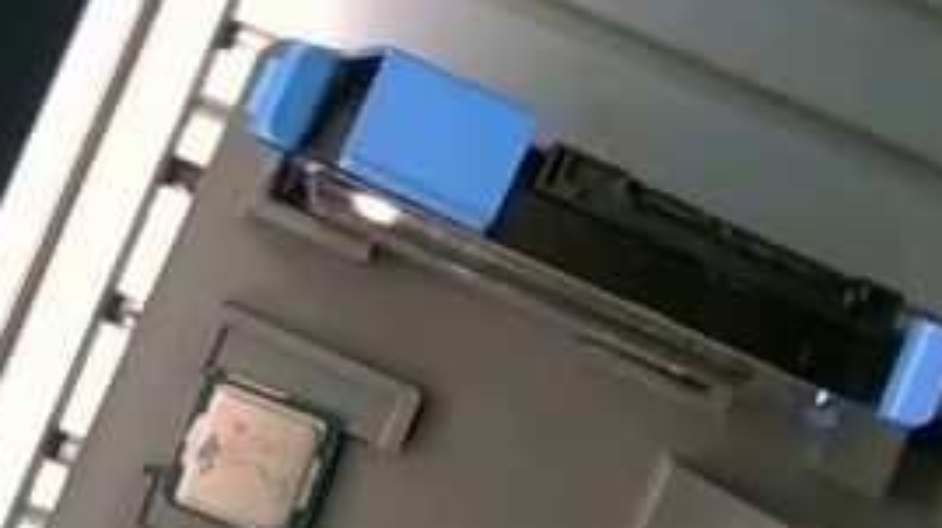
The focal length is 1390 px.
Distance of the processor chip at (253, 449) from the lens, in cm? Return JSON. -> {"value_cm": 35.1}
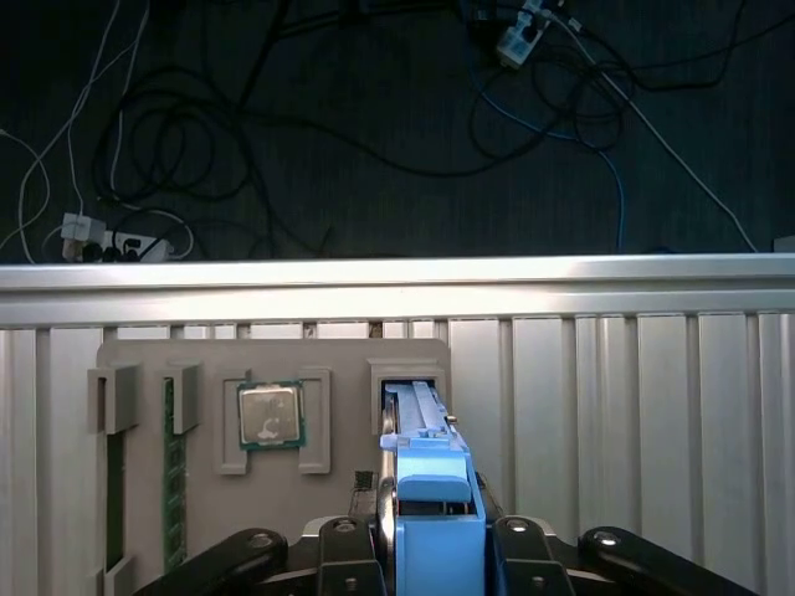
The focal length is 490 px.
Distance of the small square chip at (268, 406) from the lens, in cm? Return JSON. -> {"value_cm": 27.6}
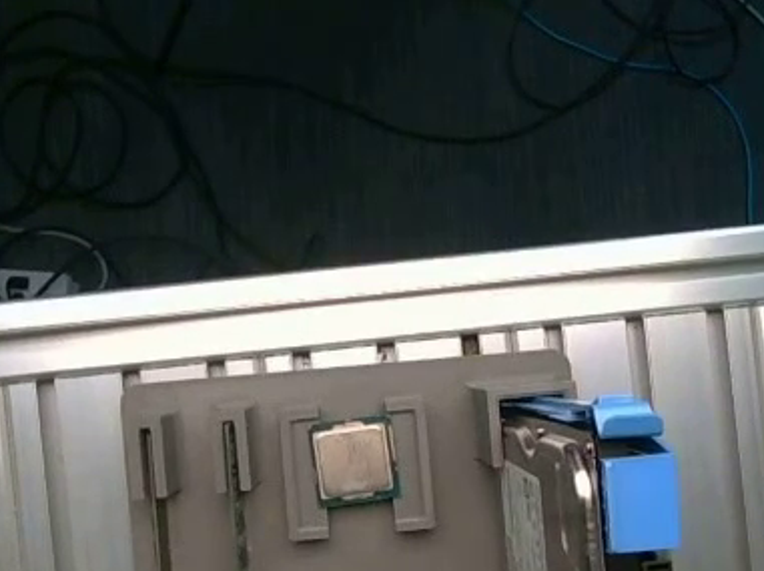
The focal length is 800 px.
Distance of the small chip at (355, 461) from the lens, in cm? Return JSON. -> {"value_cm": 35.1}
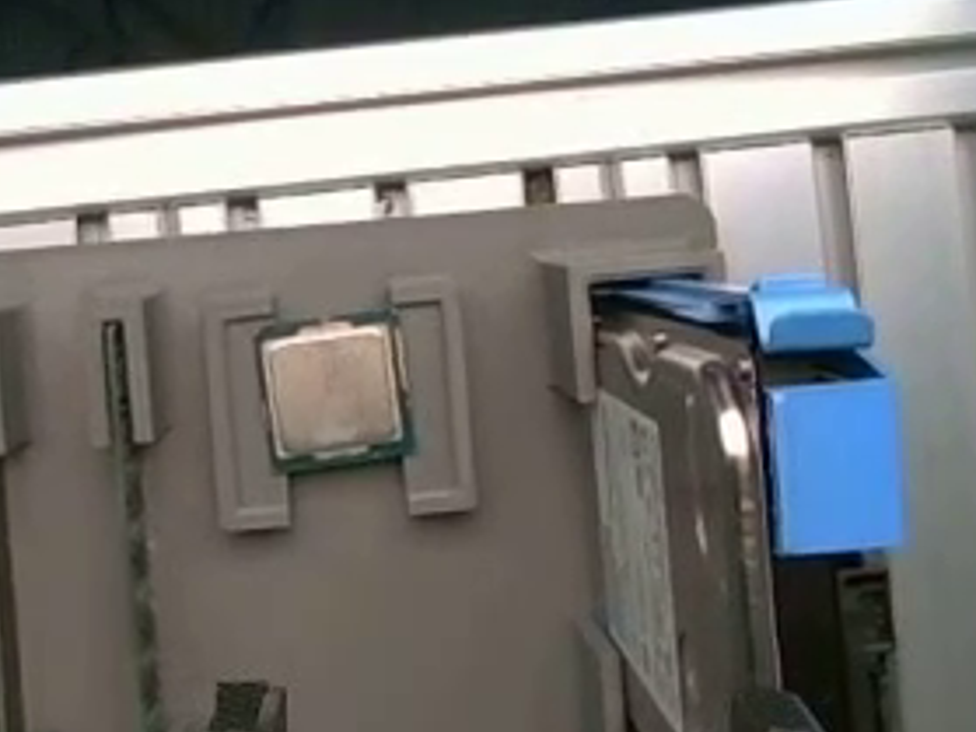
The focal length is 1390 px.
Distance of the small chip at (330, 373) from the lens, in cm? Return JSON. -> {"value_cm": 34.8}
